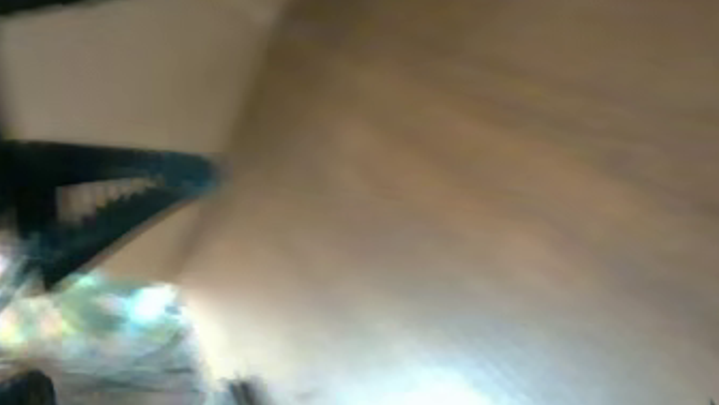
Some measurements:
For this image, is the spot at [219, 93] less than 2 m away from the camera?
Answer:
Yes.
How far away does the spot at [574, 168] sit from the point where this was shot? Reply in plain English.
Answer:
It's 0.395 m away.
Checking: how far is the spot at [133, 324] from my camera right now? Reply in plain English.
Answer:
It's 2.653 m away.
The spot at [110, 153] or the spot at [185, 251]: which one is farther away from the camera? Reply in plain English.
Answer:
The spot at [185, 251] lies farther out.
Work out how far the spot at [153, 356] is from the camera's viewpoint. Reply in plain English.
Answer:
It's about 2.668 m away.
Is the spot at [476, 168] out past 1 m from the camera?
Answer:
No.
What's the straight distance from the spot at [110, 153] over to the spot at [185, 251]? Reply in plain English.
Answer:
It's about 0.691 m.
